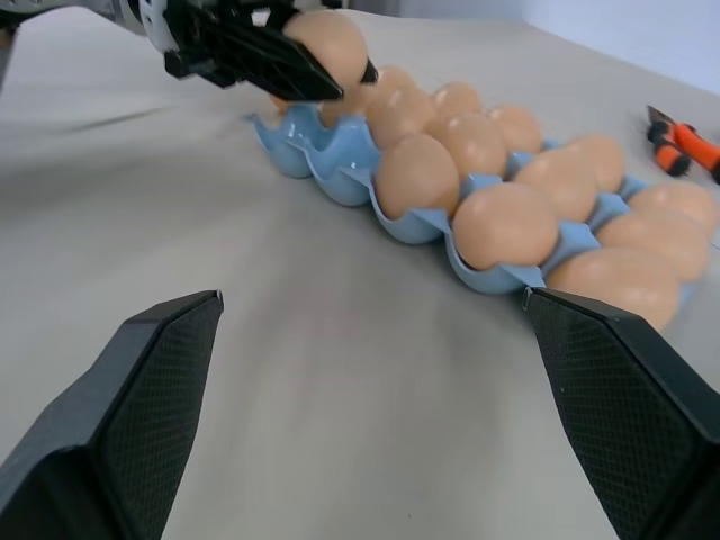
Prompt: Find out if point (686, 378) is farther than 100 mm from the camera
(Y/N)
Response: N

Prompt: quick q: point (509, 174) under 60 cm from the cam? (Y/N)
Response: Y

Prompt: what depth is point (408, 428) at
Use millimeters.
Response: 153 mm or so.

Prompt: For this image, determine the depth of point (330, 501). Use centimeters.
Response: It's 13.1 cm away.

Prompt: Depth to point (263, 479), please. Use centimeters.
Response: It's roughly 13.3 cm from the lens.

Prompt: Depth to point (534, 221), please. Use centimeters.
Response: The camera is 18.6 cm from point (534, 221).

